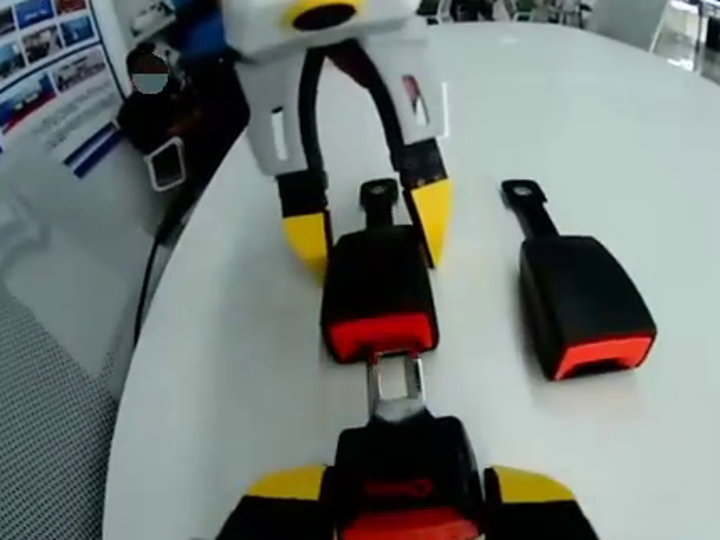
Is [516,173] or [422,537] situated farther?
[516,173]

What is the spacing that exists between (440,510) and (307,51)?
19.9 centimetres

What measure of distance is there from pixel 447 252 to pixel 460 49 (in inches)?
27.84

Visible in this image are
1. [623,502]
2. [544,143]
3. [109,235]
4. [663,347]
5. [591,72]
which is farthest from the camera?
[591,72]

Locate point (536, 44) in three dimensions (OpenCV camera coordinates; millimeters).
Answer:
(425, -604, 697)

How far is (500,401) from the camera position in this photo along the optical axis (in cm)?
13.4

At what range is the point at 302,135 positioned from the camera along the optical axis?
0.17 metres

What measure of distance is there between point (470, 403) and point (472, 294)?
61 millimetres

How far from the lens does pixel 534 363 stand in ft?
0.47

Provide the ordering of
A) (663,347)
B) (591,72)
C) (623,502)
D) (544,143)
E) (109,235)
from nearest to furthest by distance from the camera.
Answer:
(623,502) → (663,347) → (109,235) → (544,143) → (591,72)

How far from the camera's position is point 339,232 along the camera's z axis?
243 mm

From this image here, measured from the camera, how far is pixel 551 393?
13.0 cm

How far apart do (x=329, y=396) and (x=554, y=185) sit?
21.7 centimetres

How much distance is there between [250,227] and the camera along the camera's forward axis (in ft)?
0.92

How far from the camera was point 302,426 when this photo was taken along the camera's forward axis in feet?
0.48

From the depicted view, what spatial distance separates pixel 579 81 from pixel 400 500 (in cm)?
61.1

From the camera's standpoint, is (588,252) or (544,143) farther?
(544,143)

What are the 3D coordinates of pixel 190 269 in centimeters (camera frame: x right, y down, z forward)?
(-13.6, -0.4, 26.1)

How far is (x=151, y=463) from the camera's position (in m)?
0.15

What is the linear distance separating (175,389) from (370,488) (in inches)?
5.43

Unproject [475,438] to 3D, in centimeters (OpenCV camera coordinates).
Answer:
(4.6, 6.7, 12.5)

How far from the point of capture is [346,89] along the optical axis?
0.53 metres
